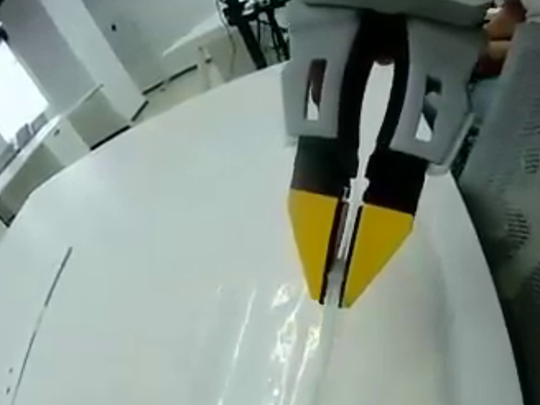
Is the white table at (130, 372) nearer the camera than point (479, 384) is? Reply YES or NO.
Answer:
NO.
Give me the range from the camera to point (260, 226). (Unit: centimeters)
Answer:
Close to 36.7 cm.
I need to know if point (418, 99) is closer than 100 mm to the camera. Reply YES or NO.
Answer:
NO.
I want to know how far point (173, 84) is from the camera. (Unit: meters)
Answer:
It's about 4.701 m away.
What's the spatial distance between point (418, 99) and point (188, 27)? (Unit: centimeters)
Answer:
I get 495.9 cm.
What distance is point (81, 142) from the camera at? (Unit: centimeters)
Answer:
Approximately 301.9 cm.
